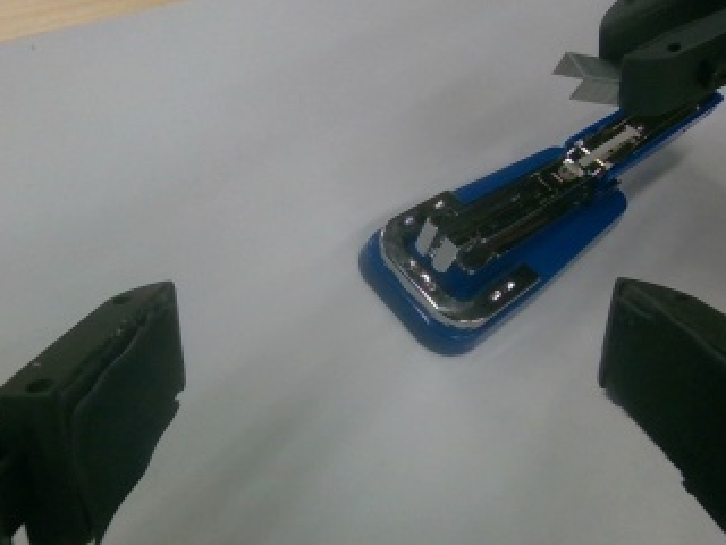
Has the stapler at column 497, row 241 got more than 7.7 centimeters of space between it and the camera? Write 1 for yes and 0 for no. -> 1
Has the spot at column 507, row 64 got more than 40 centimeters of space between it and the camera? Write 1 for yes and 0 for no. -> 0
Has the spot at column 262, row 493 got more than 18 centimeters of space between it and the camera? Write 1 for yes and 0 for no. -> 0
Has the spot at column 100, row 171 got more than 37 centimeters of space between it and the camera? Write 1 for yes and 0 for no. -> 0
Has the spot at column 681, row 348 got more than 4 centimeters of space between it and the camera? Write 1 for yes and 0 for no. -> 1
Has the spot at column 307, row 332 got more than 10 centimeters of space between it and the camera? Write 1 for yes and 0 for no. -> 1
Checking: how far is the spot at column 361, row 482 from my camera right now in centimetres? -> 15.2 centimeters
